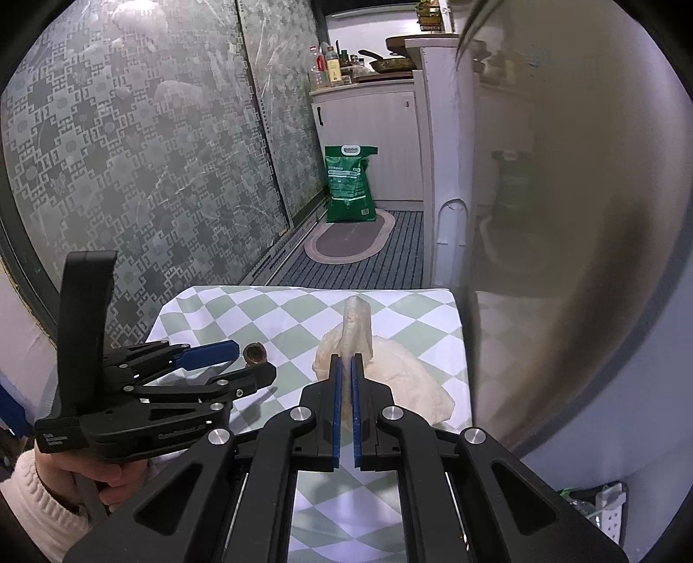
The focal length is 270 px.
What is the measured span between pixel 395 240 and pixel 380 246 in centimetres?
8.6

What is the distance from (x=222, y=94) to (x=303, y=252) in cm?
78.7

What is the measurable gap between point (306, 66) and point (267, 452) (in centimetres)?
169.1

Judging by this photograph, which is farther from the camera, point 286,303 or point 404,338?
point 286,303

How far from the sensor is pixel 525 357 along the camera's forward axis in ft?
0.281

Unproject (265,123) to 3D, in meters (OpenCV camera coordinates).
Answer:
(-0.316, -0.665, 0.858)

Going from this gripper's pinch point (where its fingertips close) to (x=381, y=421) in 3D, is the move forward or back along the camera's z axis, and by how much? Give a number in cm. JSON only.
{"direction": "back", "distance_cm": 5.2}

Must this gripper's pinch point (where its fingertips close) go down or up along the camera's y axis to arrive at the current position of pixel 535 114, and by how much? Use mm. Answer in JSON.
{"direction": "up", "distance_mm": 101}

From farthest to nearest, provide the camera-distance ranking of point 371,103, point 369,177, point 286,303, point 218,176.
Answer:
1. point 369,177
2. point 371,103
3. point 218,176
4. point 286,303

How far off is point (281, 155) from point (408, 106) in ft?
2.119

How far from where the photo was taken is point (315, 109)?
114.0cm

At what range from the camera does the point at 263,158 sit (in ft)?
2.981

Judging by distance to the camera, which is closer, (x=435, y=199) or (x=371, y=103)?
(x=435, y=199)

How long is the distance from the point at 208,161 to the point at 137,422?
31.57 inches

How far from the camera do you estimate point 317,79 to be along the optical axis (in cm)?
106.8

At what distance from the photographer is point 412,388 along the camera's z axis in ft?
0.422

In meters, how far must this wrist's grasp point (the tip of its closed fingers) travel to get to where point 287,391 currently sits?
0.078

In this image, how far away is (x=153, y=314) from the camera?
550 mm

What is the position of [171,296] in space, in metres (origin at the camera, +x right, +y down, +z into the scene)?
(-0.470, 0.011, 0.604)

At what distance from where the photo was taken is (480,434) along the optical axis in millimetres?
63

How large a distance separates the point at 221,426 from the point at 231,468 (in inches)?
2.57

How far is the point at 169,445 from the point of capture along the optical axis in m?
0.091

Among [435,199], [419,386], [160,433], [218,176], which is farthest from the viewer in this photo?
[218,176]

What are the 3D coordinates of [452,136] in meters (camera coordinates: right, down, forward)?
(0.184, -0.268, 0.374)

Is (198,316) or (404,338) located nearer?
(404,338)

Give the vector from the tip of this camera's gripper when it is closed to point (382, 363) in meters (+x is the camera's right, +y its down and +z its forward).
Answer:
(0.018, 0.001, 0.007)

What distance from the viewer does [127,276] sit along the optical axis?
466mm
